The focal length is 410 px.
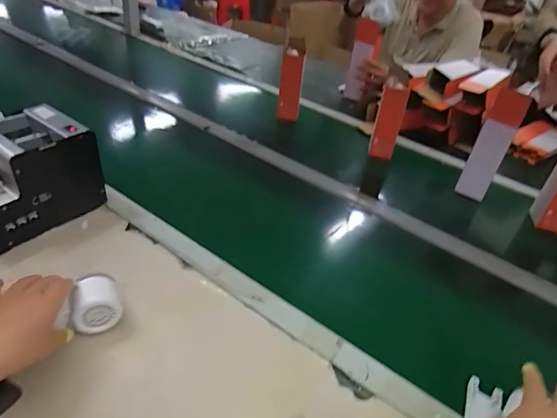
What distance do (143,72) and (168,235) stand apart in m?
1.184

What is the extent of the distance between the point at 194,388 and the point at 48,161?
0.378m

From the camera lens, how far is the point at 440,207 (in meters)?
1.097

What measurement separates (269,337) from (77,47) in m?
1.396

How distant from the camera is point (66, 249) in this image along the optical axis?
24.86 inches

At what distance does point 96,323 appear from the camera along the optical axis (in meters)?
0.511

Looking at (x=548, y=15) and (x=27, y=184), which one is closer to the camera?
(x=27, y=184)

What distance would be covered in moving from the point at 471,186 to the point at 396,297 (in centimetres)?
44.6

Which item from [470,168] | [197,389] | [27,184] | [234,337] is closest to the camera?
[197,389]

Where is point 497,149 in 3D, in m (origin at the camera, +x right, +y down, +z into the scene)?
(0.441, -0.119, 0.809)

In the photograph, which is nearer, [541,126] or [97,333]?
[97,333]

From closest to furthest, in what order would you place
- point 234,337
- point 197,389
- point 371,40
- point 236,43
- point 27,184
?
point 197,389, point 234,337, point 27,184, point 371,40, point 236,43

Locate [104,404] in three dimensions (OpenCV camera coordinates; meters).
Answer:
(-0.189, 0.213, 0.454)

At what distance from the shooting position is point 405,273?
1.185 metres

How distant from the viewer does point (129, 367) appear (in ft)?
1.594

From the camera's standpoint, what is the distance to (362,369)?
0.518 m

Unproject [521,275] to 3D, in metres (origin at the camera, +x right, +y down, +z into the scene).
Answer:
(0.431, 0.118, 0.714)

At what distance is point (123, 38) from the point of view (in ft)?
4.826

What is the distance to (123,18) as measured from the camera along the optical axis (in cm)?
155.9

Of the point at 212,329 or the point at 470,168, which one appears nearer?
the point at 212,329

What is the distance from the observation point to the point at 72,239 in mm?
649

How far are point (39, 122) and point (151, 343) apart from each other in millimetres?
388

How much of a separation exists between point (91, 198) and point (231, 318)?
324 mm
